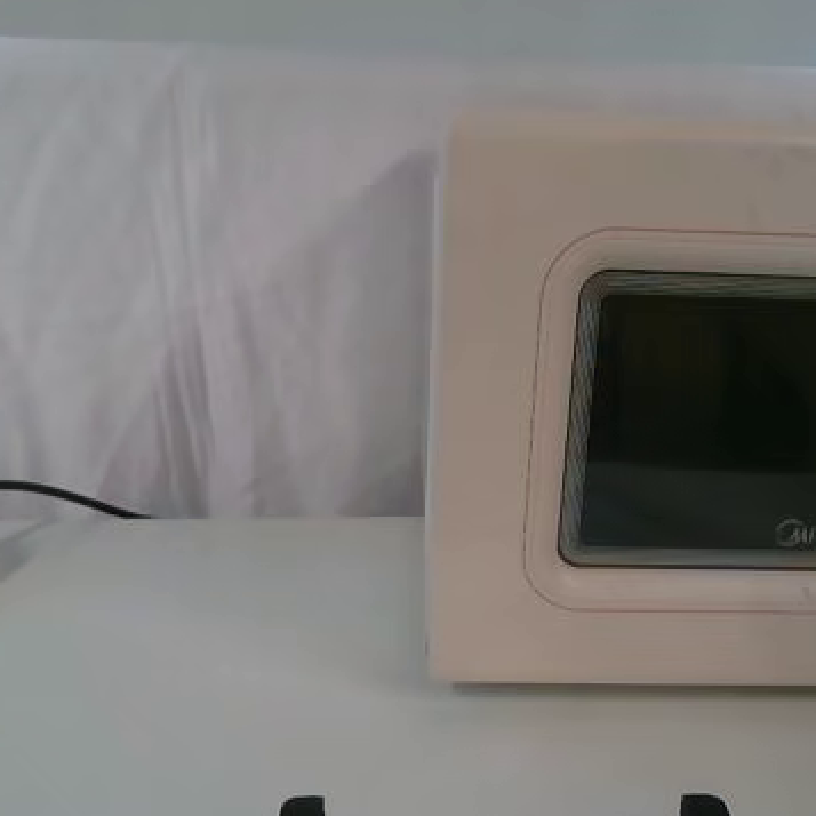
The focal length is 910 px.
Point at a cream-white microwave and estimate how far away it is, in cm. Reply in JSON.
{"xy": [801, 405], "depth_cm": 37.6}
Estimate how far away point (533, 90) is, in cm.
60.6
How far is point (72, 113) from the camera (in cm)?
57.6
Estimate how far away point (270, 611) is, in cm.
49.8
